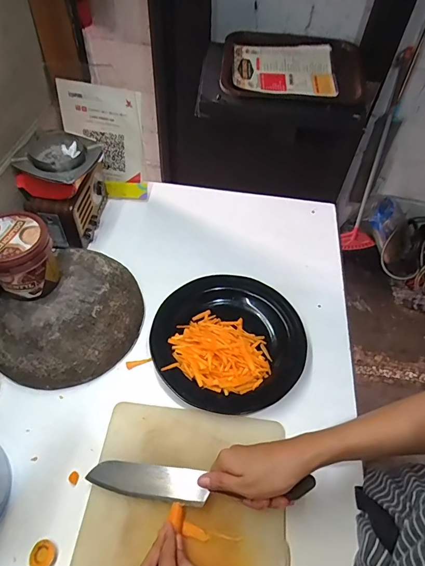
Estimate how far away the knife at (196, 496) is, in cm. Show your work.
Edge pixels: (86, 476), (307, 494)
Real size across the view ≈ 25.2 cm
Apparent size = √((307 - 86)² + (494 - 476)²) = 222 px
Focal length ≈ 370 px
Distance from the camera = focal length · real size / apparent size = 370 · 25.2 / 222 = 42.0 cm
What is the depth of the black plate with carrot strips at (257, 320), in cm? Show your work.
Edge pixels: (148, 342), (307, 342)
Real size across the view ≈ 23.8 cm
Apparent size = 307 - 148 = 159 px
Distance from the camera = focal length · real size / apparent size = 370 · 23.8 / 159 = 55.4 cm
